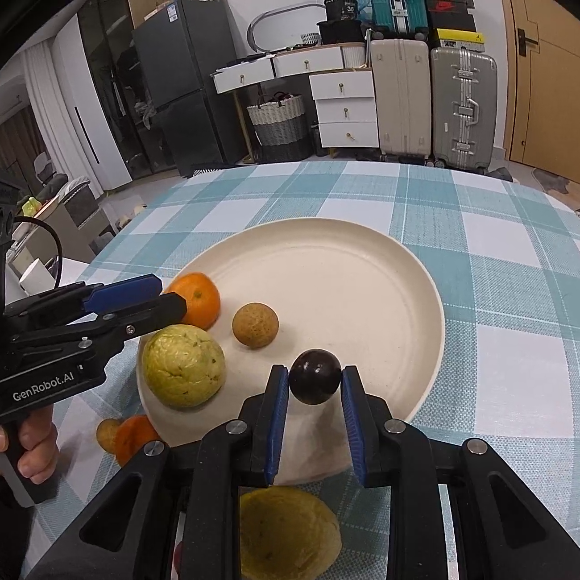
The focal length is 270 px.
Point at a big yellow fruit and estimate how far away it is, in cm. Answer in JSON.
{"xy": [287, 531], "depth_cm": 7.4}
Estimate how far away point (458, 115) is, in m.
1.044
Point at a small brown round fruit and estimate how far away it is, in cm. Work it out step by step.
Pixel: (255, 325)
Endpoints: (235, 313), (275, 336)
Apparent span = √((275 - 235)² + (336 - 313)²) = 46 px
Physical span ≈ 3.0 cm
Distance from the camera = focal length × physical span / apparent span = 270 × 3.0 / 46 = 17.6 cm
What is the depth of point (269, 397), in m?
0.094
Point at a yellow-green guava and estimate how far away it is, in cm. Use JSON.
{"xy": [184, 366], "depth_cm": 13.7}
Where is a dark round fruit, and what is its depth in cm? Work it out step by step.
Pixel: (315, 376)
Endpoints: (296, 397), (334, 355)
Apparent span = √((334 - 296)² + (397 - 355)²) = 57 px
Physical span ≈ 2.7 cm
Distance from the camera = focal length × physical span / apparent span = 270 × 2.7 / 57 = 12.8 cm
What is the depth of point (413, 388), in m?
0.130
